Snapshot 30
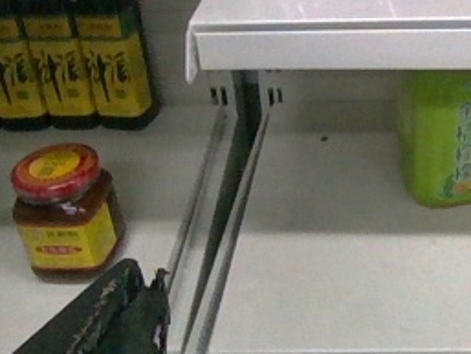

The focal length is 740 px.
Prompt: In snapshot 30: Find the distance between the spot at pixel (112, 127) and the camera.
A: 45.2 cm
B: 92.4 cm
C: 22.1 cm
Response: B

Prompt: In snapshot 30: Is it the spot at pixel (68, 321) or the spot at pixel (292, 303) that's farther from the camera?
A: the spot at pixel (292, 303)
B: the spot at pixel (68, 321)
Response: A

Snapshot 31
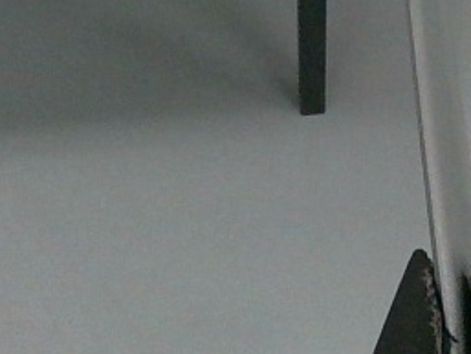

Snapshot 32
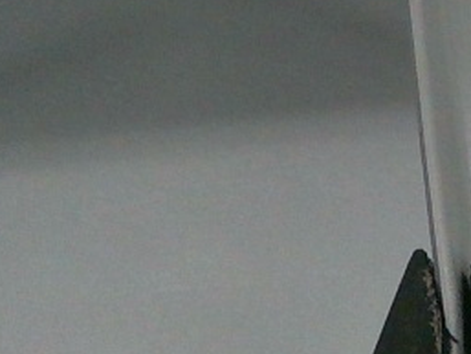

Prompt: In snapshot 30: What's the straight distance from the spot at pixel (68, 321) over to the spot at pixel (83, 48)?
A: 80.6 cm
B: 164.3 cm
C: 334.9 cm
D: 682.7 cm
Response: A

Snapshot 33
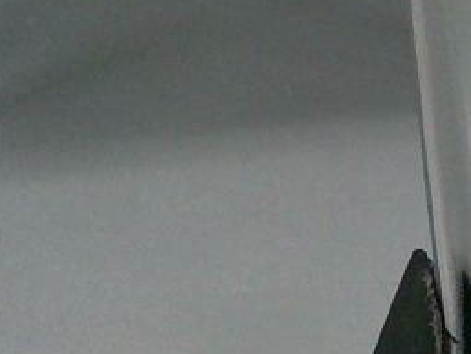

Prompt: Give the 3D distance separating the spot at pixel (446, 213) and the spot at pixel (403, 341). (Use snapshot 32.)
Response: 2.4 cm

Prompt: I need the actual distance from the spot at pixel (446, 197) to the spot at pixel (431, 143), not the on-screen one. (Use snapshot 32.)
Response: 1.0 cm

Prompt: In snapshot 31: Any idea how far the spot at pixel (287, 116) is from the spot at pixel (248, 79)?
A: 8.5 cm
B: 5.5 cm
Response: A

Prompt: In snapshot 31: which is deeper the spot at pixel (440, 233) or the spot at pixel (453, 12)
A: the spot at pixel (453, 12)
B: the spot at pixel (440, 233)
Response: A

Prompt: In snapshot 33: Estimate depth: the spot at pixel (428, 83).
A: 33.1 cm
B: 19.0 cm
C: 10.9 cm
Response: C

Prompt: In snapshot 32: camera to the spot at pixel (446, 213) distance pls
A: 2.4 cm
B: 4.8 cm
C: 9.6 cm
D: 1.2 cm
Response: C

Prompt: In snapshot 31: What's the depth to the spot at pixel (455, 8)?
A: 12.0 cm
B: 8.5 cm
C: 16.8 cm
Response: A

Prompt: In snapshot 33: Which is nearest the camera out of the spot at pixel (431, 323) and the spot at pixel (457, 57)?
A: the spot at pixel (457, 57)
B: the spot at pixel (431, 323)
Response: B

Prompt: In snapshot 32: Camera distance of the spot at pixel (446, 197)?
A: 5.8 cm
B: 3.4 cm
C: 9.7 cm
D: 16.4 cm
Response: C

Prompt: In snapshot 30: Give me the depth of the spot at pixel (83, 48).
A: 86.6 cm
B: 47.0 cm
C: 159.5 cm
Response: A

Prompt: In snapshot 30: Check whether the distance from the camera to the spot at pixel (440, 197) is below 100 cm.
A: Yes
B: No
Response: A

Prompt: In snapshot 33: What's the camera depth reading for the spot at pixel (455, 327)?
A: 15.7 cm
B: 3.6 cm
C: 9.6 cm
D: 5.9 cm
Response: C

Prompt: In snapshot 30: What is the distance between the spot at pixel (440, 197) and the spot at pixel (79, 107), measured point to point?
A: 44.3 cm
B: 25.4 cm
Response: A

